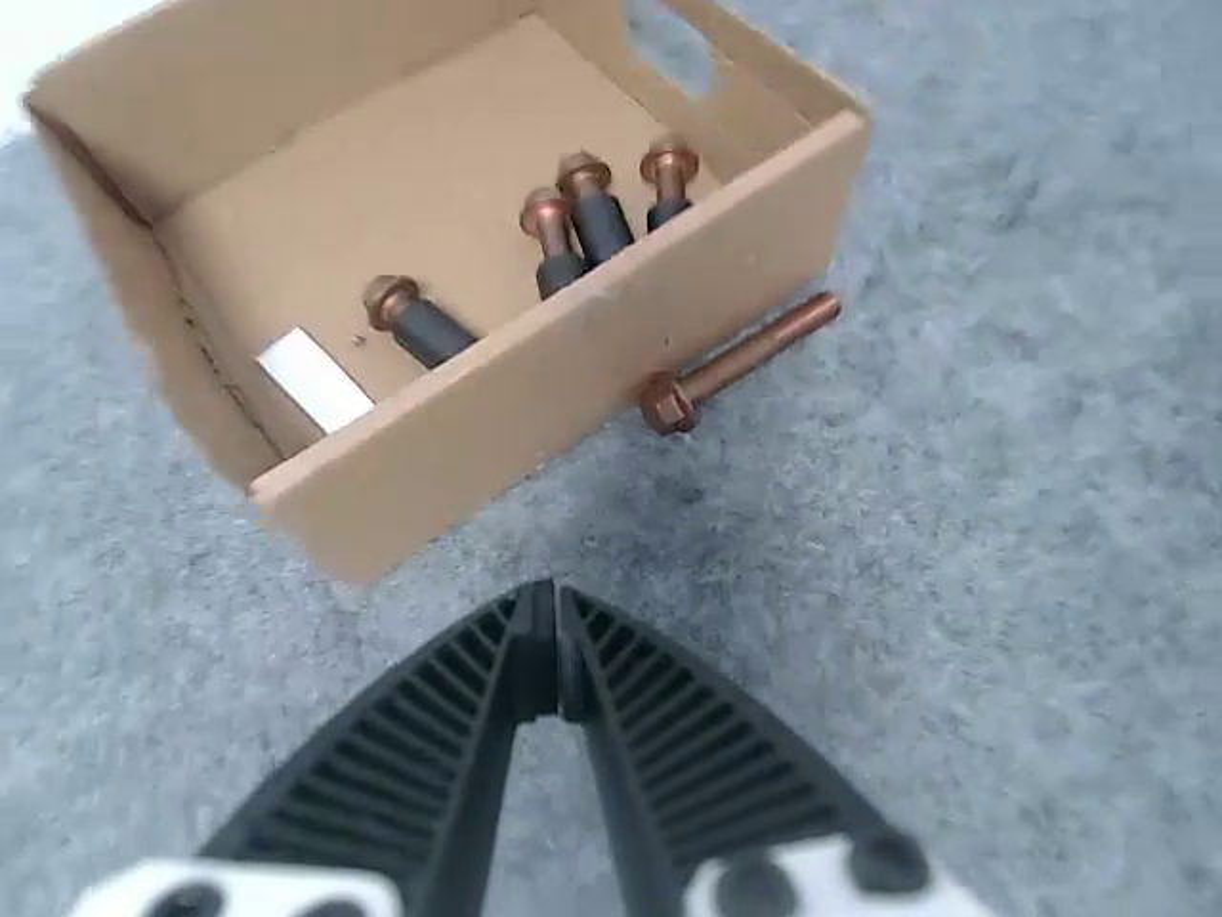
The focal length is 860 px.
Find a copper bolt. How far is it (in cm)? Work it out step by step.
Pixel: (673, 163)
Edge pixels: (653, 143), (686, 189)
Size in pixels = sqrt((686 - 653)**2 + (189 - 143)**2) = 57 px
Actual size ~ 2.0 cm
Depth = focal length * actual size / size in pixels = 860 * 2.0 / 57 = 30.2 cm
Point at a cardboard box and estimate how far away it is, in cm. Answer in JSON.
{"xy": [260, 153], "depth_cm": 33.9}
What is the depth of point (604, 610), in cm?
12.2
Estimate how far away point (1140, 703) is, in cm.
22.6
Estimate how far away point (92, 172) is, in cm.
29.7
